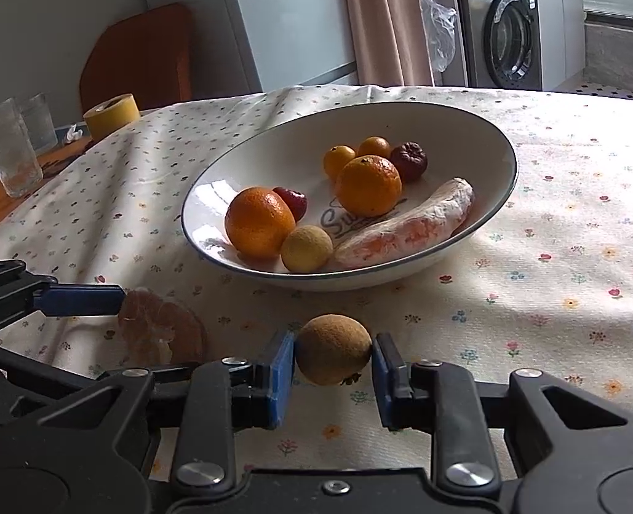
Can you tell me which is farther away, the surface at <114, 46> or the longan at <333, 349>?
The surface at <114, 46> sits farther back.

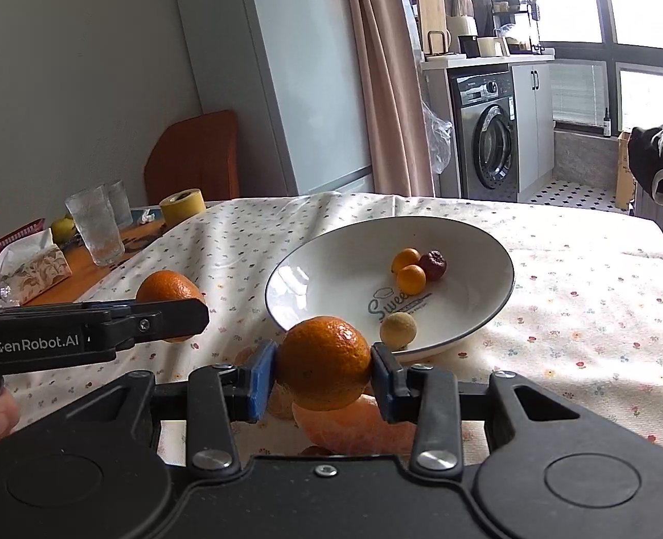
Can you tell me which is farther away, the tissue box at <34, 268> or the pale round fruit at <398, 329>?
The tissue box sits farther back.

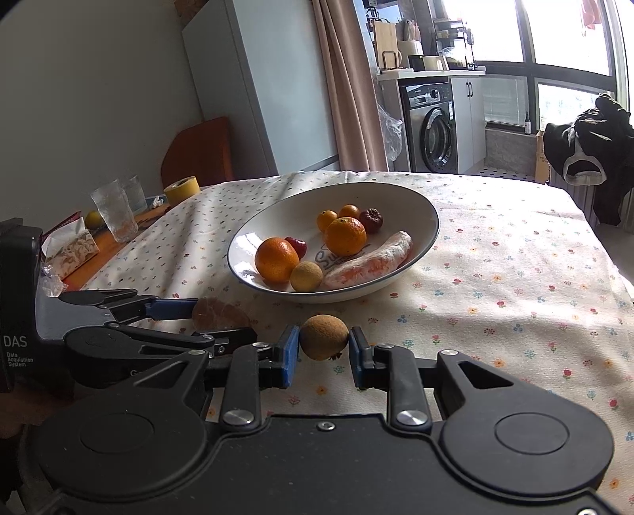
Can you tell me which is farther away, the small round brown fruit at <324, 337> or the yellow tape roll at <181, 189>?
The yellow tape roll sits farther back.

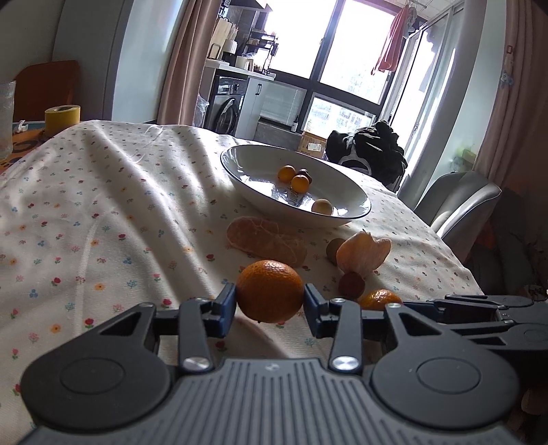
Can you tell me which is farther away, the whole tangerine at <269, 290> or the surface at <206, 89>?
The surface at <206, 89> sits farther back.

